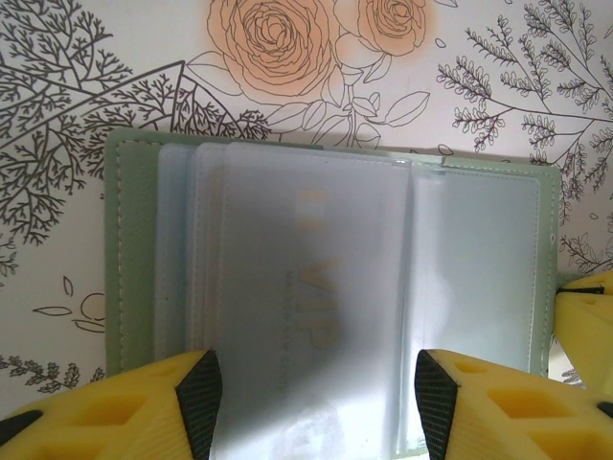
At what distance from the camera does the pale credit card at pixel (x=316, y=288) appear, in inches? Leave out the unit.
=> 4.1
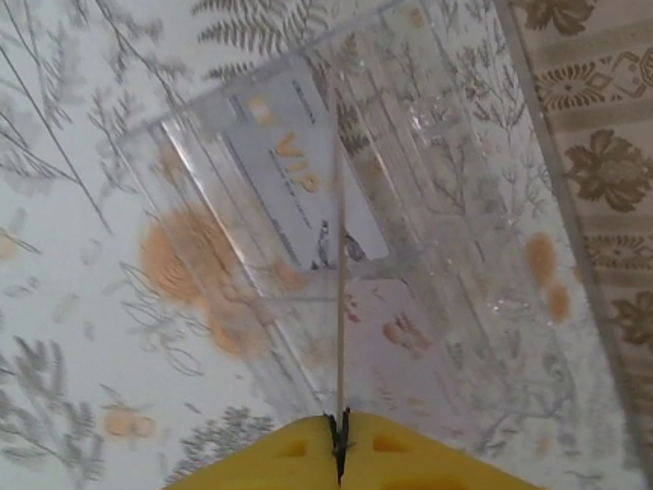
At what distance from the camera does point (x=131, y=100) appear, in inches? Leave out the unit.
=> 10.1
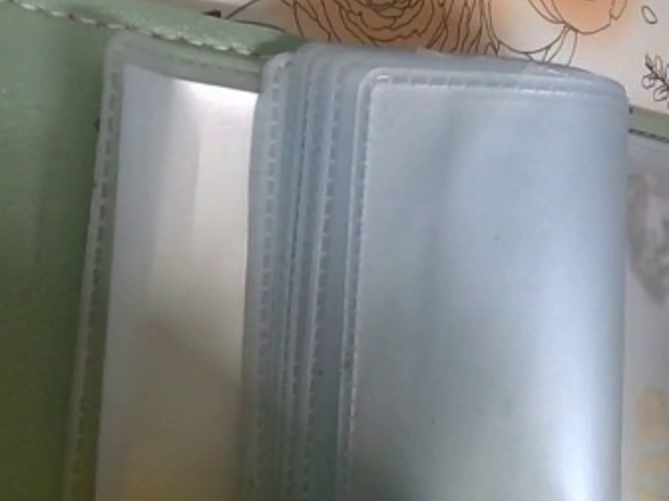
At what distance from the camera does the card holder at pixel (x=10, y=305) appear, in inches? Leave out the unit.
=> 3.1
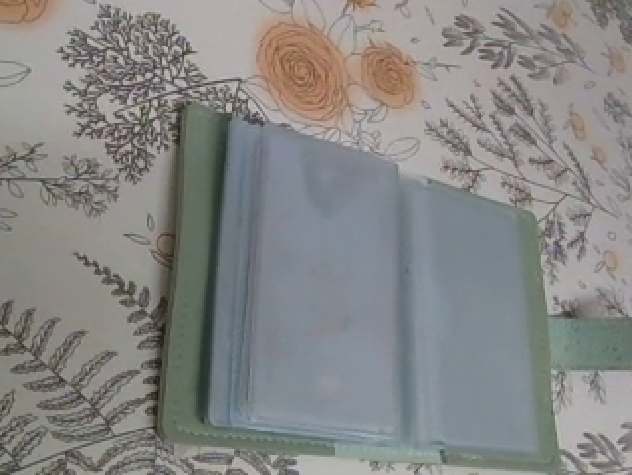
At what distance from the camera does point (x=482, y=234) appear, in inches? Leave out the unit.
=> 11.7
